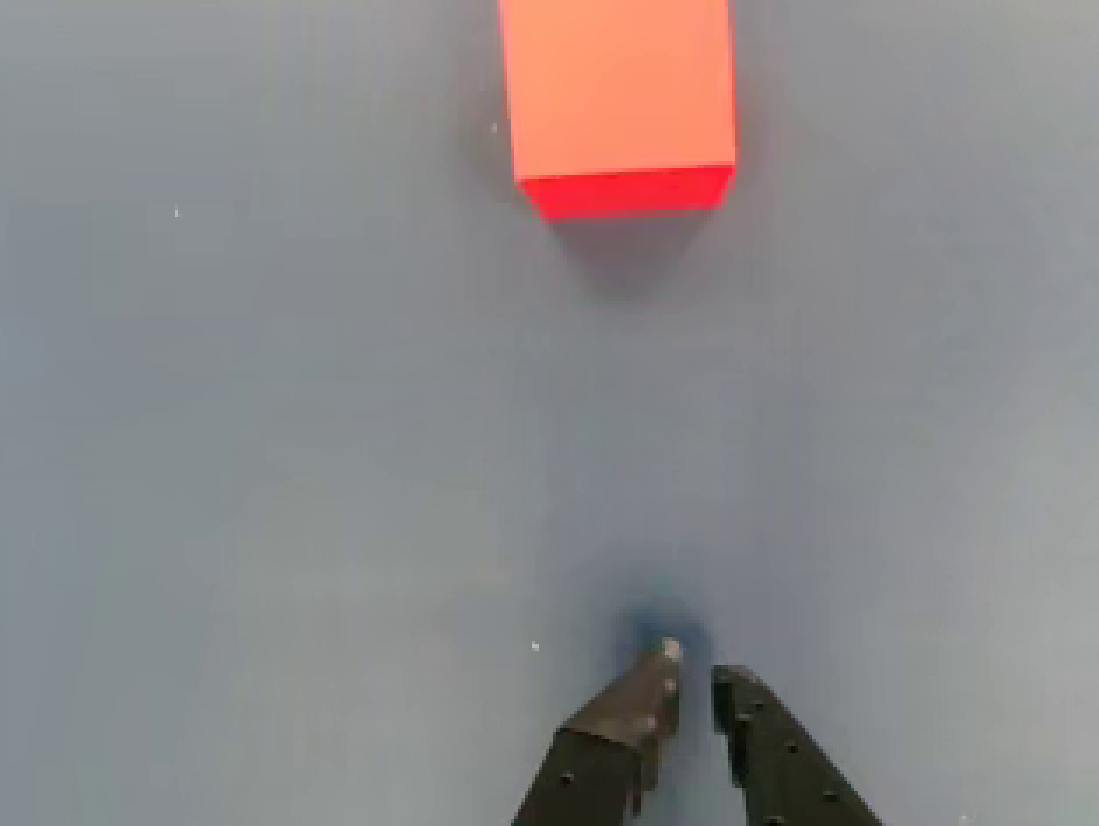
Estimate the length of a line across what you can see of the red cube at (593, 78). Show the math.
True span ≈ 3.1 cm
Opposite edges: (506, 85), (732, 69)
Span in pixels = √((732 − 506)² + (85 − 69)²) = 227 px
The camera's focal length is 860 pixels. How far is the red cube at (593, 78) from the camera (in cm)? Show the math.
Depth = focal length × true span ÷ span in pixels = 860 × 3.1 ÷ 227 = 11.7 cm
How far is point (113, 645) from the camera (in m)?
0.156
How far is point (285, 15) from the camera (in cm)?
15.3
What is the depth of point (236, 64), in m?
0.153
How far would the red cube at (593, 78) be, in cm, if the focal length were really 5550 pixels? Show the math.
Depth = focal length × true span ÷ span in pixels = 5550 × 3.1 ÷ 227 = 75.8 cm
